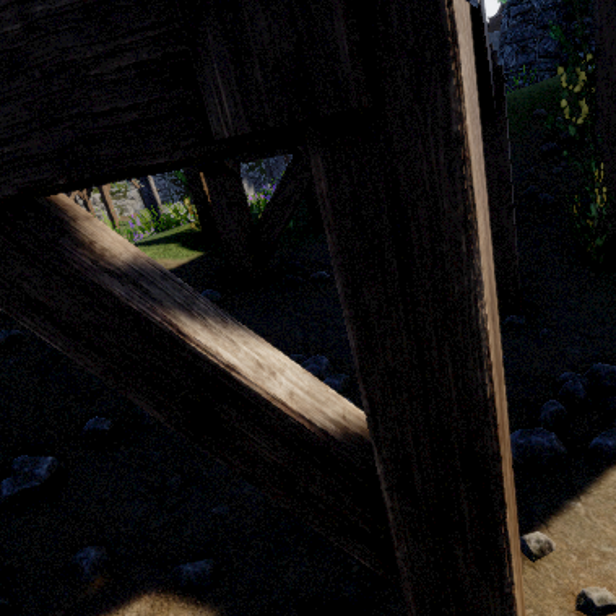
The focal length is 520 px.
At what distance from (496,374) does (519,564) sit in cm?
73

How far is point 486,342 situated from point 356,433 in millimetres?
547

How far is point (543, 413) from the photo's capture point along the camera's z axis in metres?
3.58

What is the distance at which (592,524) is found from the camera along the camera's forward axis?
2593 mm

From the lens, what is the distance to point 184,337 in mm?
1379

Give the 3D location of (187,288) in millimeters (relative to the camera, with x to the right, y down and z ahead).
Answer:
(-331, -47, 1537)

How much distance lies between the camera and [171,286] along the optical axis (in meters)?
1.50

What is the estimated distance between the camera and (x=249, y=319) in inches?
237

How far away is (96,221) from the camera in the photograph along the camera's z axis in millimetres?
1568

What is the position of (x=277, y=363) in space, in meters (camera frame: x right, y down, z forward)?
(-0.08, 0.16, 1.47)

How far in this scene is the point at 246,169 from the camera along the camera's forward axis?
41083 millimetres

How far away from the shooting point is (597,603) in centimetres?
207

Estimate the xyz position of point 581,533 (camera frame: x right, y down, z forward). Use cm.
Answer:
(147, 122, 254)

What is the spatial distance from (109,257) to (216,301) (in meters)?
5.01

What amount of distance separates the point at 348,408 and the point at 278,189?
530 centimetres

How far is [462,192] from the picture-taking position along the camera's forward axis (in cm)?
90
